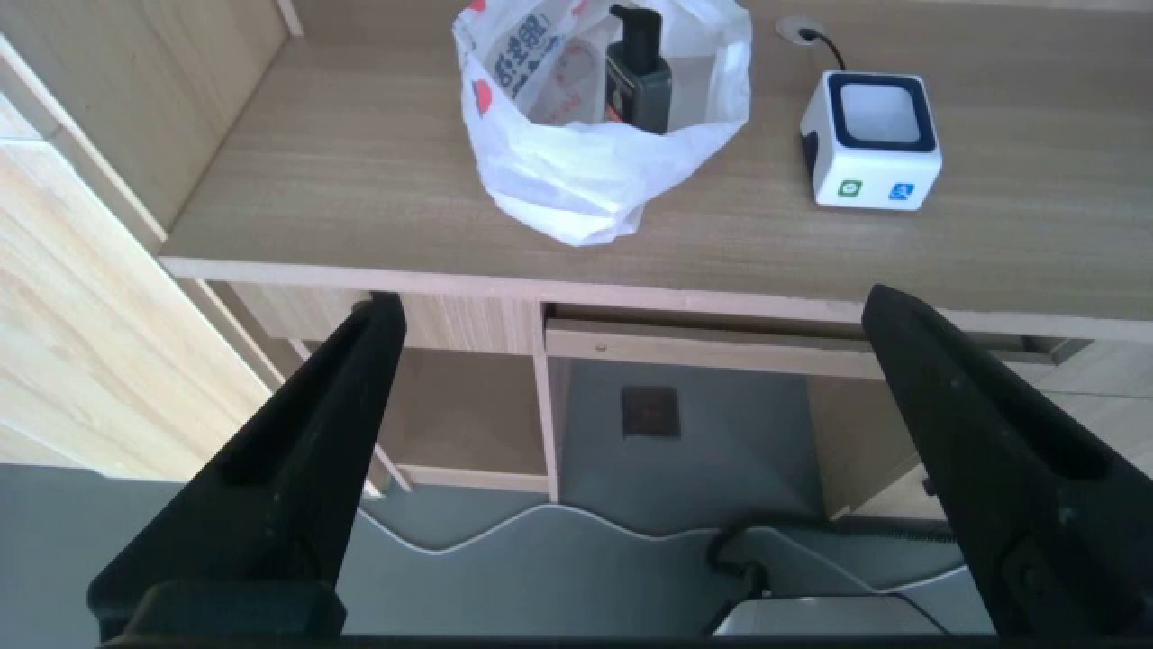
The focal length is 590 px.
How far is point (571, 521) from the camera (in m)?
1.08
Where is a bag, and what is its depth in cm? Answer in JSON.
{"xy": [573, 168], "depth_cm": 45.7}
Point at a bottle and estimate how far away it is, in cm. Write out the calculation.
Position in the image: (638, 89)
Endpoints: (608, 69), (669, 69)
Apparent size = 669 − 608 = 61 px
Real size ≈ 5.1 cm
Distance = focal length × real size / apparent size = 590 × 5.1 / 61 = 49.3 cm
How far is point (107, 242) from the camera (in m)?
0.48
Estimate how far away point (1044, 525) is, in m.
0.08
